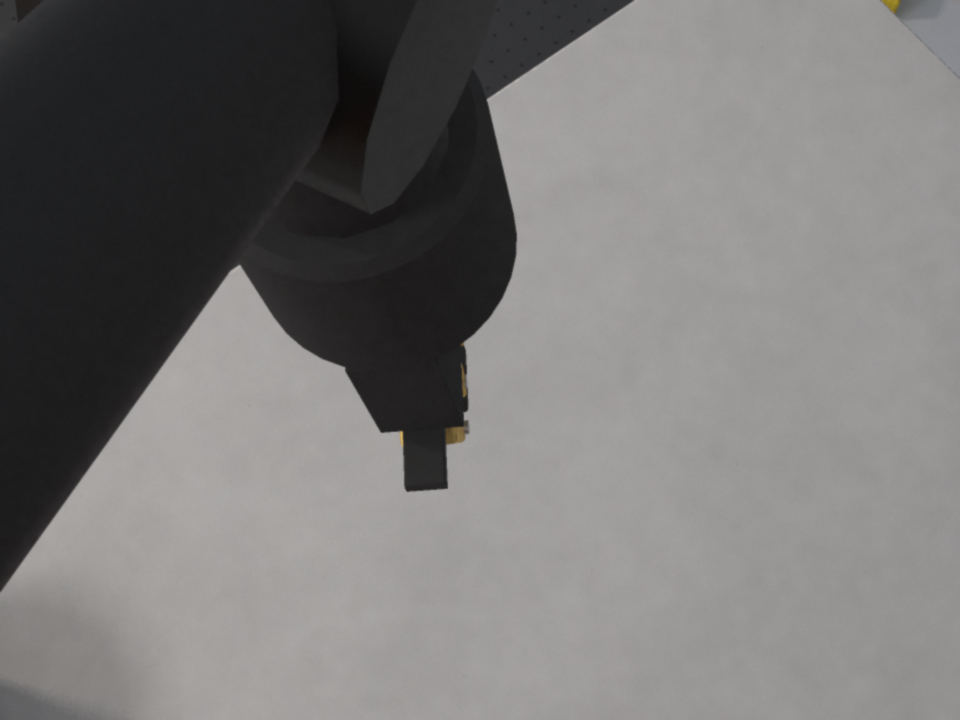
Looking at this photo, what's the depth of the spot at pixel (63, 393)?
around 23.2 cm
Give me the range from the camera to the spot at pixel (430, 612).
around 77.2 cm
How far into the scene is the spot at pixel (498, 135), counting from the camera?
around 86.4 cm
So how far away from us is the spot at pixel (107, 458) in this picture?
around 79.3 cm
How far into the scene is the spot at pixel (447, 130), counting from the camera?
around 41.4 cm
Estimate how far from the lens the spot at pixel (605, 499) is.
around 79.4 cm
